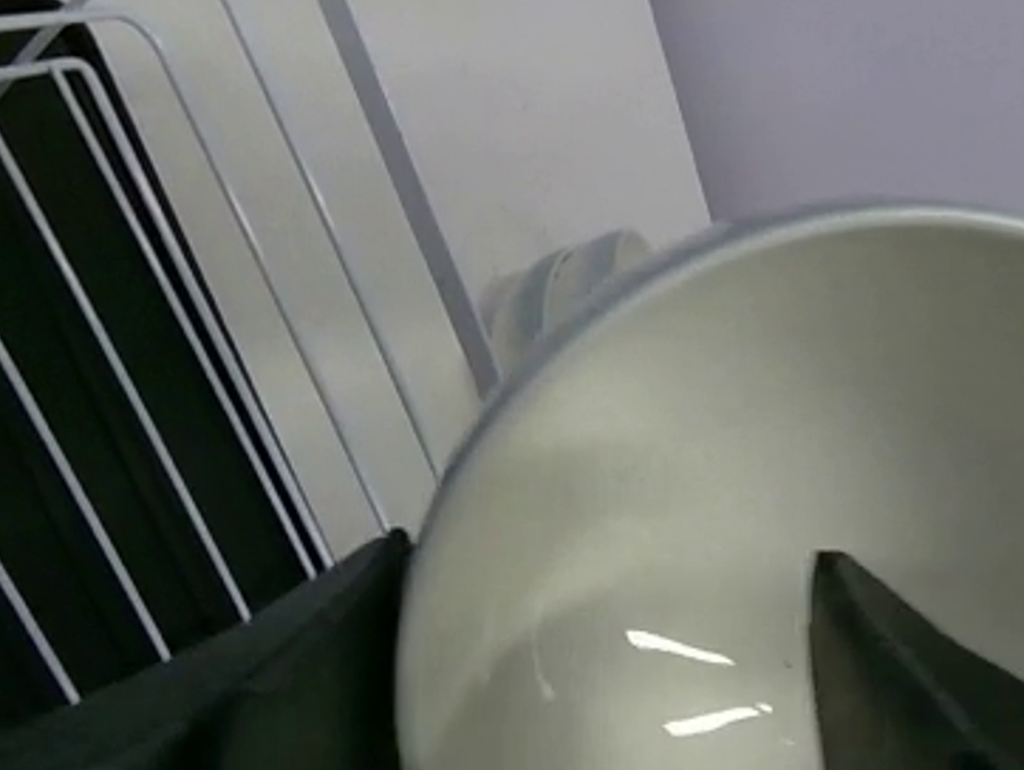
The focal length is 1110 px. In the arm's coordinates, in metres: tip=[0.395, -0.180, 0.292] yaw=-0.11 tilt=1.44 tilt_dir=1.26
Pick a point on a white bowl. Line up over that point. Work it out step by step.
White bowl: at (963, 400)
Spot straight below the gripper: (611, 568)
Gap right in the image ≈ 0.009 m
Gap up in the image ≈ 0.016 m
Image right, in the arm's axes = (cos(yaw), sin(yaw)) = (cos(-0.11), sin(-0.11)) = (0.994, -0.110)
Image up, in the arm's axes = (-sin(yaw), cos(yaw)) = (0.110, 0.994)
Move = gap right × image right + gap up × image up = 0.009 × (0.994, -0.110) + 0.016 × (0.110, 0.994) = (0.011, 0.015) m
Goal = tip + move = (0.395, -0.180) + (0.011, 0.015) = (0.406, -0.165) m
Distance to move = √(0.011² + 0.015²) = 0.019 m
Lined up already (within 0.02 m)? 0.019 < 0.02, so yes
